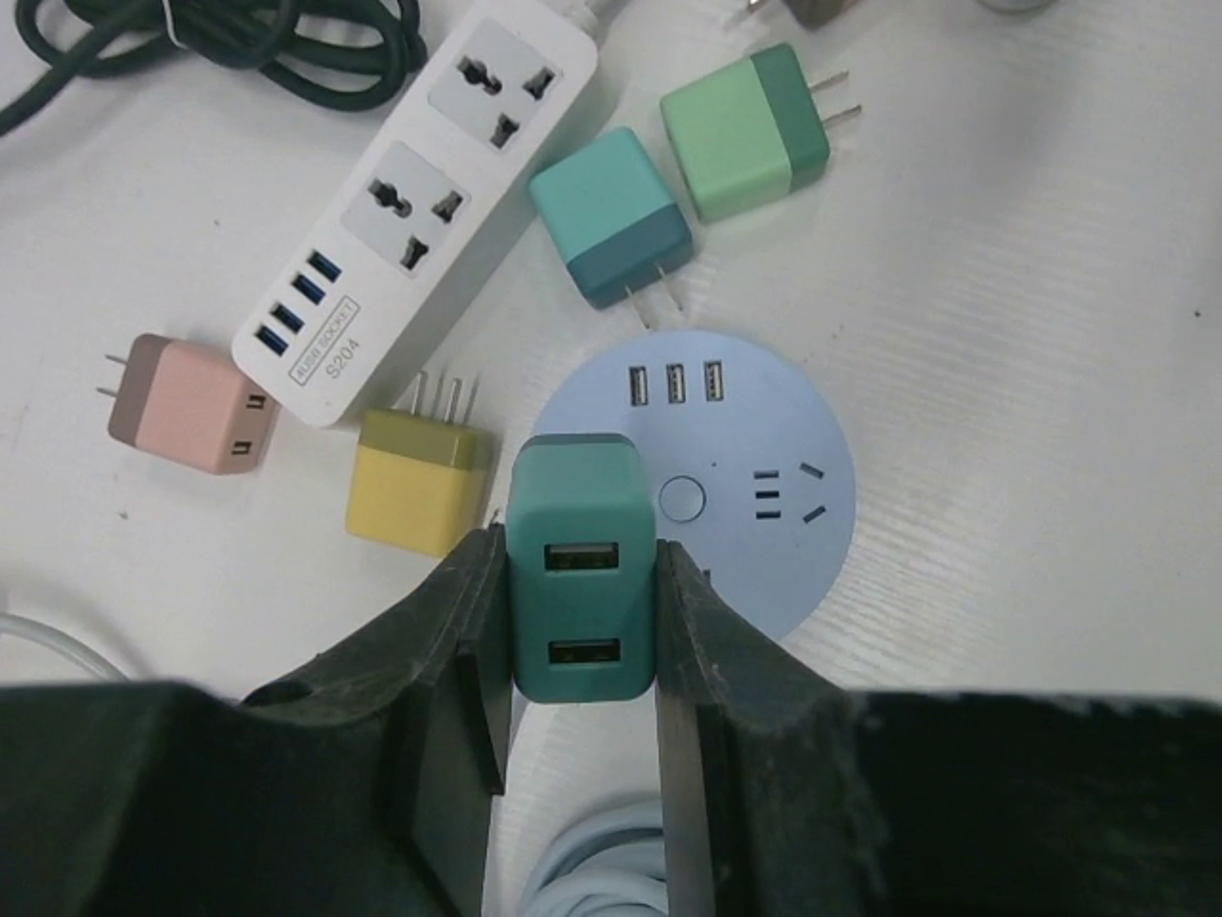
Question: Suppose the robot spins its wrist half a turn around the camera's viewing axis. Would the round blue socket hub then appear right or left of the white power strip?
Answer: left

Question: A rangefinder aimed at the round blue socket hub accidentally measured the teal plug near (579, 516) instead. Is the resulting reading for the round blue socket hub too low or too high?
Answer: too low

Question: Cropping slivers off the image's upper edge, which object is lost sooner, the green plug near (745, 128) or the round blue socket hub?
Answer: the green plug

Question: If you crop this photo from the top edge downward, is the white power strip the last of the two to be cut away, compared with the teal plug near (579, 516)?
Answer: no

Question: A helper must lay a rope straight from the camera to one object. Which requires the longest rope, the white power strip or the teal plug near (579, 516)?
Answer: the white power strip

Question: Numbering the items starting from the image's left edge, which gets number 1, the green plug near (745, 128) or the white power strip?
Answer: the white power strip

